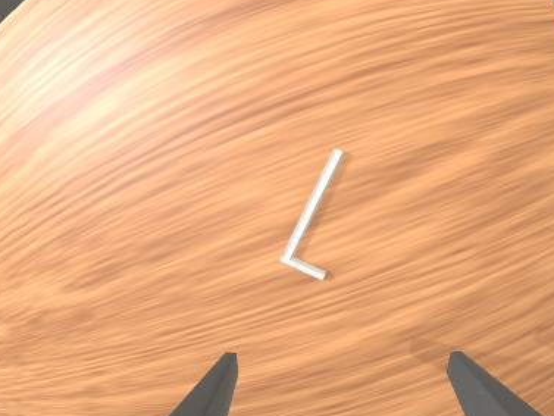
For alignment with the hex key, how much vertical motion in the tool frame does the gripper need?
0.034 metres up
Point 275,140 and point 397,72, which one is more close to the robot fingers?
point 275,140
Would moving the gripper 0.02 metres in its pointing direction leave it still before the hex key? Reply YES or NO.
YES
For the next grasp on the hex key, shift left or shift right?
left
